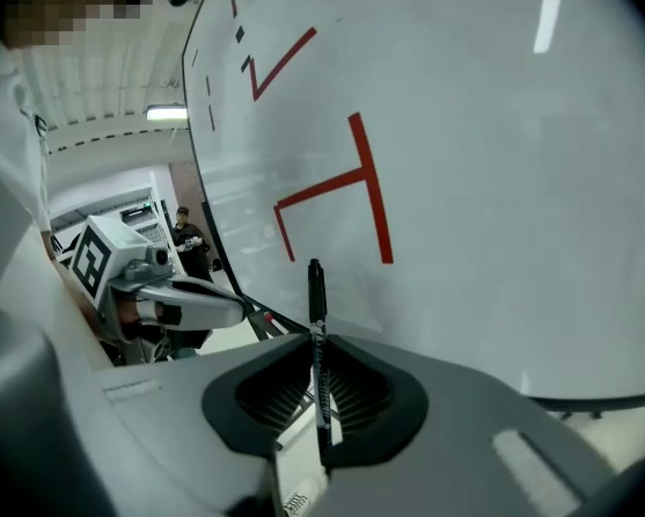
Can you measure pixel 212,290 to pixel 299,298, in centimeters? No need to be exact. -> Approximately 14 cm.
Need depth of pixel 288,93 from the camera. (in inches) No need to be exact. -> Approximately 5 in.
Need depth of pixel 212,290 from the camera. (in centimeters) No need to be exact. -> The depth is 18 cm.
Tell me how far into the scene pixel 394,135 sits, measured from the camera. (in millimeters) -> It's about 98 mm away.
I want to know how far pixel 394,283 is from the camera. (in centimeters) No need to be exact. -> Maybe 15 cm.
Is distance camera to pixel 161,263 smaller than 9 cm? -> no
